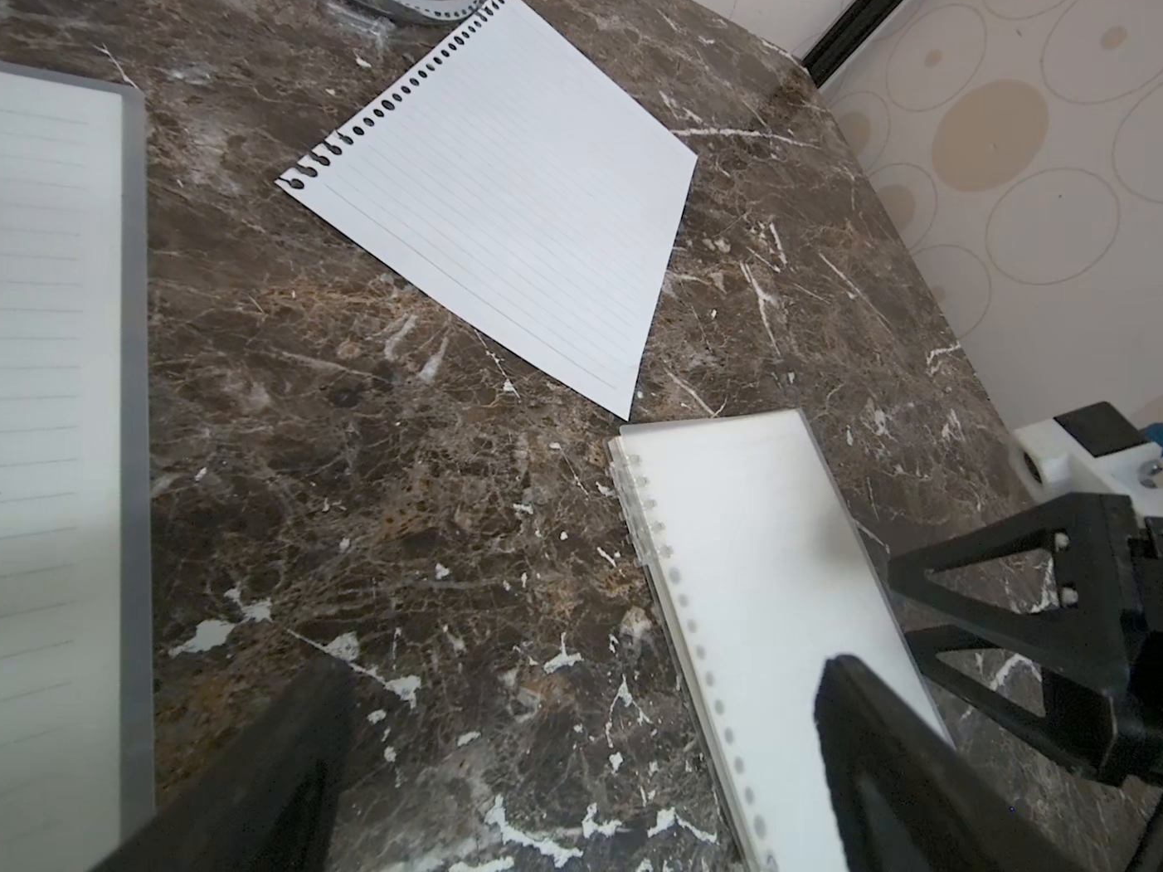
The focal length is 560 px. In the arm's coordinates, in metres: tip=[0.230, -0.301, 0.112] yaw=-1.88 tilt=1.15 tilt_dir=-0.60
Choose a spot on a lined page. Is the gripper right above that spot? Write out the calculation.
Lined page: pixel (497, 221)
Going straight down, the gripper lands at: (400, 724)
Offset right in the picture ≈ 0.012 m
Offset up in the picture ≈ 0.205 m
Picture right, in the arm's axes = (cos(yaw), sin(yaw)) = (cos(-1.88), sin(-1.88)) = (-0.304, -0.953)
Picture up, in the arm's axes = (-sin(yaw), cos(yaw)) = (0.953, -0.304)
Move = offset right × picture right + offset up × picture up = 0.012 × (-0.304, -0.953) + 0.205 × (0.953, -0.304) = (0.192, -0.074) m
Target = tip + move = (0.230, -0.301) + (0.192, -0.074) = (0.422, -0.375) m
Length of the move = √(0.192² + (-0.074)²) = 0.206 m
Lined up (within 0.02 m)? 0.206 ≥ 0.02, so no
